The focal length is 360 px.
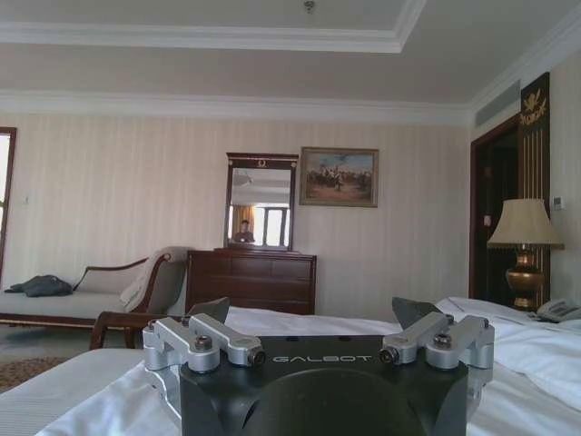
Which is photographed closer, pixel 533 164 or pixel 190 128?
pixel 533 164

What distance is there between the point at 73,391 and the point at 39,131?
11.850 ft

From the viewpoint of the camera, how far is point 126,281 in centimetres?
352.9

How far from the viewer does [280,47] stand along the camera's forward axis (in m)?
2.771

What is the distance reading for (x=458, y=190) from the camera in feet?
11.892

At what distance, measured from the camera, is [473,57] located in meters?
2.793

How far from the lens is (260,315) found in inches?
62.72

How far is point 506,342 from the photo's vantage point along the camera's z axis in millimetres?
1049

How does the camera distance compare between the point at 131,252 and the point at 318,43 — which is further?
the point at 131,252

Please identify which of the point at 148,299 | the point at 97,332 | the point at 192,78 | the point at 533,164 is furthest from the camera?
the point at 192,78

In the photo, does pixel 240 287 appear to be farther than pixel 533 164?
Yes

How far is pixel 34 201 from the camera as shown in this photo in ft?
12.203

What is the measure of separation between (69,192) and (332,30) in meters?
3.048

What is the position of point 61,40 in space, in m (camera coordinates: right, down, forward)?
(-1.815, -1.432, 2.806)

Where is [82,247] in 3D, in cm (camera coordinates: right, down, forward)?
(-216.1, 26.5, 367.8)

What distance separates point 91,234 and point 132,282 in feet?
2.306

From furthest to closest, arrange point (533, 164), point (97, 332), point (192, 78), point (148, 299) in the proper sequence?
point (192, 78), point (148, 299), point (533, 164), point (97, 332)

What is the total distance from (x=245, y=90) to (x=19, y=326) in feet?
10.536

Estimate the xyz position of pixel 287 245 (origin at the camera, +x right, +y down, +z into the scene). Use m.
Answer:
(-0.041, 0.237, 3.592)

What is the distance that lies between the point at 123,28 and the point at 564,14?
10.153ft

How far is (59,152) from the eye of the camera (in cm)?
375.5

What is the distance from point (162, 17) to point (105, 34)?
531mm

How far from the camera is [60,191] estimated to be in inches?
146.68
